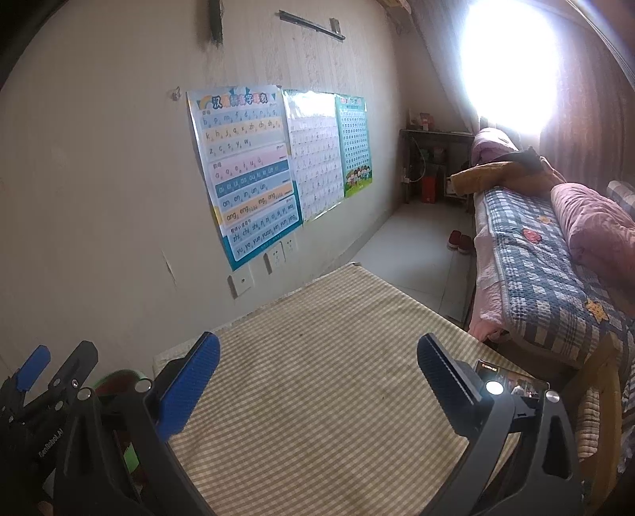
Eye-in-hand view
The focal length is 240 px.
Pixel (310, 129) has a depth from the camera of 932 mm.
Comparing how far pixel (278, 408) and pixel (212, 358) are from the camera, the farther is pixel (278, 408).
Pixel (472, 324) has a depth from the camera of 439 mm.
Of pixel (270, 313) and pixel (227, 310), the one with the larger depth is pixel (227, 310).
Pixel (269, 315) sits 499 mm from the camera.
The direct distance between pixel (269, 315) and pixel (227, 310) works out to 364 mm.
